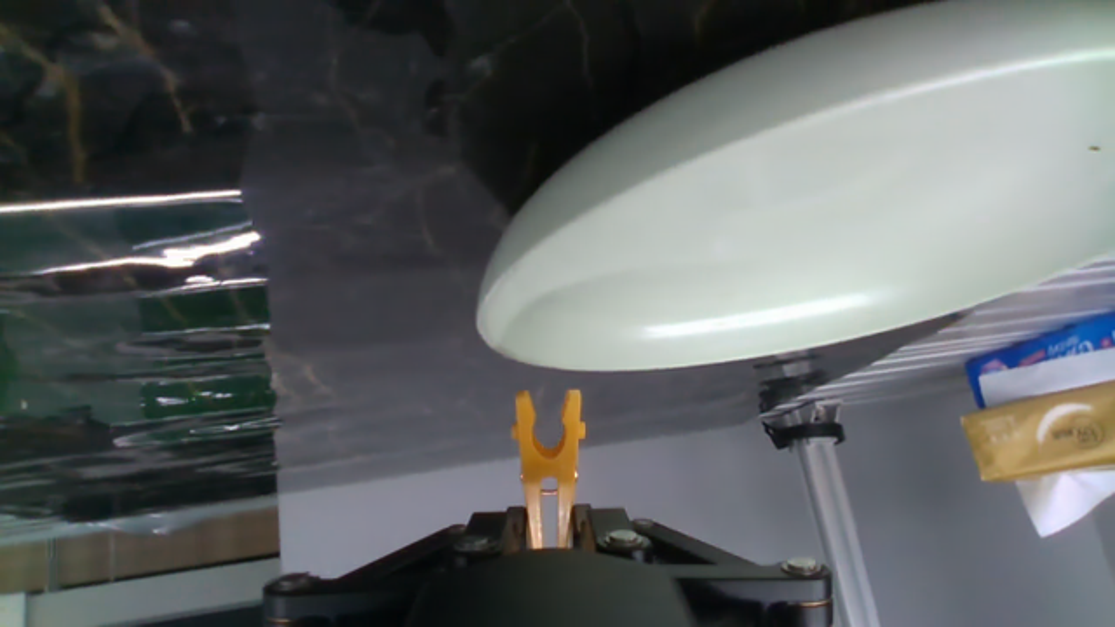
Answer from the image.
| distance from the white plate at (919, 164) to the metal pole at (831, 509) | 55.5 cm |
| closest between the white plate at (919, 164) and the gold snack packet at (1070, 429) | The white plate |
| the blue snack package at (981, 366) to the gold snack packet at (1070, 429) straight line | 7.6 cm |
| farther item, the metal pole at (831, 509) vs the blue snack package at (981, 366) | The metal pole |
